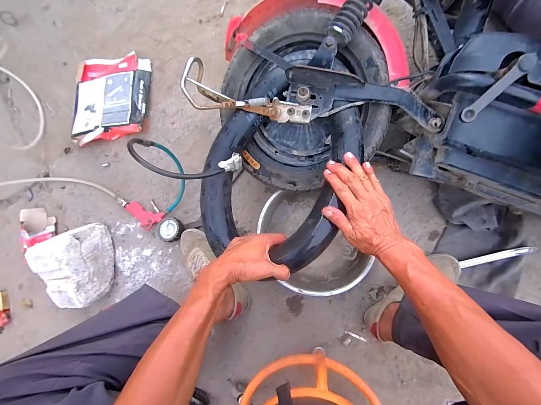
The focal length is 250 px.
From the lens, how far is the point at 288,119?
19.20 inches

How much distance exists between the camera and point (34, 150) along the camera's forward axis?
2.745 feet

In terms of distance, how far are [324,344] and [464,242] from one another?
1.457 ft

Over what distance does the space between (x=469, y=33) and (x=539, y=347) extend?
0.528m

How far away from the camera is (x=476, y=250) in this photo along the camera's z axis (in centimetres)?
61.7

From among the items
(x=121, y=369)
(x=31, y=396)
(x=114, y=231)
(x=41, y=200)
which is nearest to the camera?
(x=31, y=396)

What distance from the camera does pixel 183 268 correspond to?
737 millimetres

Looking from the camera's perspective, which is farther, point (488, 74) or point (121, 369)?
point (488, 74)

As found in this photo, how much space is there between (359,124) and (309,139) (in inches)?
4.23

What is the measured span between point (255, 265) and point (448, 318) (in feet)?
0.878

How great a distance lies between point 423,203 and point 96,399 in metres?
0.749

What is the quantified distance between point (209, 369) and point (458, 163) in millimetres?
778

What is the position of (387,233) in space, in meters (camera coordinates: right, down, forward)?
(0.192, 0.050, 0.407)

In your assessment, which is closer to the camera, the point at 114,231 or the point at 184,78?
the point at 184,78

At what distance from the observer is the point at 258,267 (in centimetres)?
40.3

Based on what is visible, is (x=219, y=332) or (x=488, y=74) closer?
(x=488, y=74)

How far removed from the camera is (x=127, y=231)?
77.4 centimetres

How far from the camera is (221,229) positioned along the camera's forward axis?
514mm

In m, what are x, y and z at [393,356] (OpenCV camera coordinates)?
(0.317, 0.396, 0.635)

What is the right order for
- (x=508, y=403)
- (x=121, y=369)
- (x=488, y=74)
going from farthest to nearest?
(x=488, y=74) → (x=121, y=369) → (x=508, y=403)

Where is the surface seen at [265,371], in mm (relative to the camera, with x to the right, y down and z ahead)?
(-11, 406, 591)

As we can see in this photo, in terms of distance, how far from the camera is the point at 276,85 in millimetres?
474

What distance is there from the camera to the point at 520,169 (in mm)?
437
